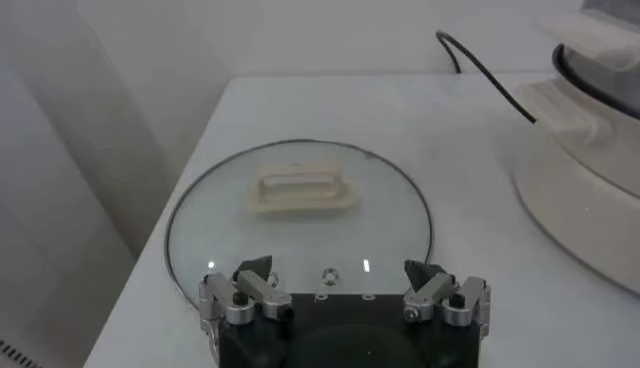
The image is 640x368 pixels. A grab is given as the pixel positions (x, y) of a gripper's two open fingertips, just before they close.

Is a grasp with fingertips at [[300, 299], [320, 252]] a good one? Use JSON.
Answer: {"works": false, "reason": "misses"}

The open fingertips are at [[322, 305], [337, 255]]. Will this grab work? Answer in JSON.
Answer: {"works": true}

